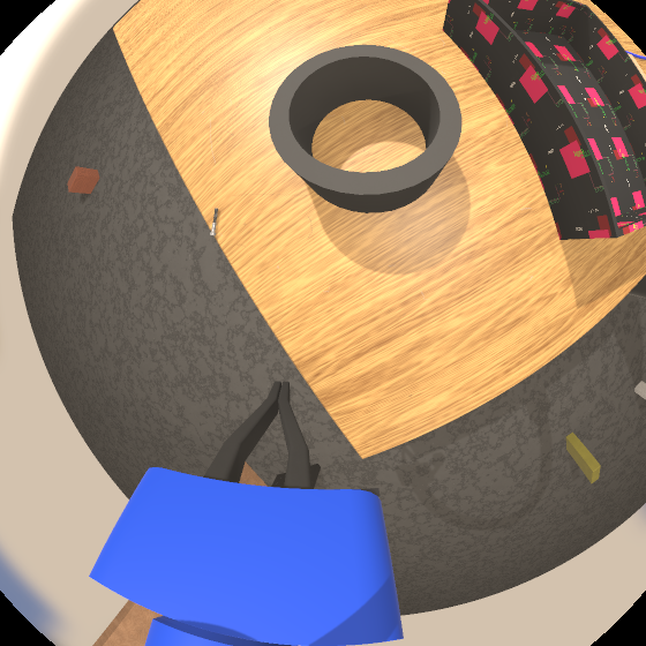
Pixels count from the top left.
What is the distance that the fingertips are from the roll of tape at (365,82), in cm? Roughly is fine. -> 22 centimetres away.
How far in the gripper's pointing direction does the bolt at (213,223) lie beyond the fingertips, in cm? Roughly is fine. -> About 2 centimetres along the axis.
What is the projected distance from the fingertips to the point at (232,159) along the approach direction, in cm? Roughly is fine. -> That'd be 3 centimetres.
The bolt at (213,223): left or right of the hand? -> Left, that's it.
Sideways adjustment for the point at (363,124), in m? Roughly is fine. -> From here, 0.06 metres right.
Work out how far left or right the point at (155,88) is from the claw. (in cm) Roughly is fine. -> Roughly 15 centimetres left for the point at (155,88).
